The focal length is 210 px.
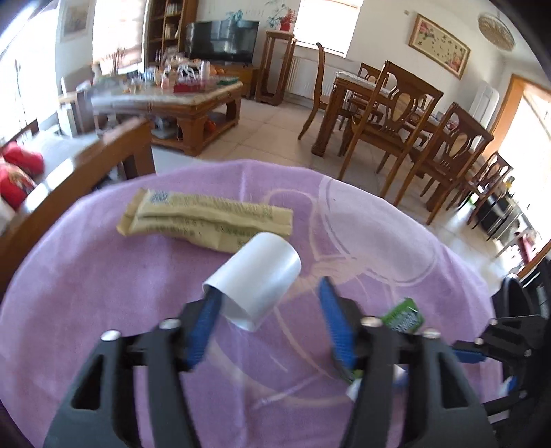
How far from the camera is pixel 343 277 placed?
0.167 m

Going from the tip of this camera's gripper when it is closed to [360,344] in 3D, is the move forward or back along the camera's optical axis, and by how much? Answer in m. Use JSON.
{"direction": "back", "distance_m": 0.064}

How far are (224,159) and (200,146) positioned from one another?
0.740ft

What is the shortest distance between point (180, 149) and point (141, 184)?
1.522 m

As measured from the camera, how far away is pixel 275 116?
2287mm

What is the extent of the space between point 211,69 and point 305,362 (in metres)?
2.080

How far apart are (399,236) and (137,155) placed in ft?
2.899

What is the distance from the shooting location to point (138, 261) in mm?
142

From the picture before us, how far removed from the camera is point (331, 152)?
192.9cm

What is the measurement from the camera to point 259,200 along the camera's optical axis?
0.198 meters

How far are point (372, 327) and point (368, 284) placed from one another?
10.7 cm

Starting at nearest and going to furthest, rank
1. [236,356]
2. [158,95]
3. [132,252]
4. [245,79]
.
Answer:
[236,356], [132,252], [158,95], [245,79]

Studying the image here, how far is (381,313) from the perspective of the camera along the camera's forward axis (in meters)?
0.151

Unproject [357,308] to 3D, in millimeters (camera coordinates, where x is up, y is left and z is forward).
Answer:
(-34, -39, 84)

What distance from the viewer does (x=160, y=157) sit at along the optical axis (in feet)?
4.686

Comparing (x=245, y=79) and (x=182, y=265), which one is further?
(x=245, y=79)

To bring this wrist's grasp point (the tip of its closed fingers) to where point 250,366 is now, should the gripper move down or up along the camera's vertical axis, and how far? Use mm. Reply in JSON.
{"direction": "down", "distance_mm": 50}

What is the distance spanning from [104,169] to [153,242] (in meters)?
0.684

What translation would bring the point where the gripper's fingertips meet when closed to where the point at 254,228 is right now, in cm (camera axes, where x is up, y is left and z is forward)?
(3.6, 1.2, 3.4)

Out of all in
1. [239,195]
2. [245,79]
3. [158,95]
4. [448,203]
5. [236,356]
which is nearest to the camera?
[236,356]

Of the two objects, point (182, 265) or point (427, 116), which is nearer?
point (182, 265)

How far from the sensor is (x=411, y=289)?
0.167 metres

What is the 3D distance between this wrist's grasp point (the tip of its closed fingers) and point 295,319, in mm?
34

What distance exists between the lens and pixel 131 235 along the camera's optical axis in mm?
153

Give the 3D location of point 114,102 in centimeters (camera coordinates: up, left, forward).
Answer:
(113.9, 138.8, 124.5)

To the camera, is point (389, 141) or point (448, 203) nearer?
point (389, 141)

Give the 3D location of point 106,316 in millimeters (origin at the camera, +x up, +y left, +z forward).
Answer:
(-62, 118, 110)
